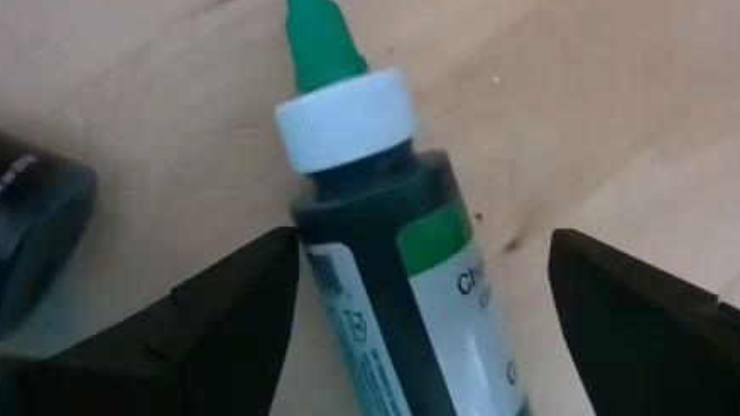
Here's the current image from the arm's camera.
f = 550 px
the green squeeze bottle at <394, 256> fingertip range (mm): 14
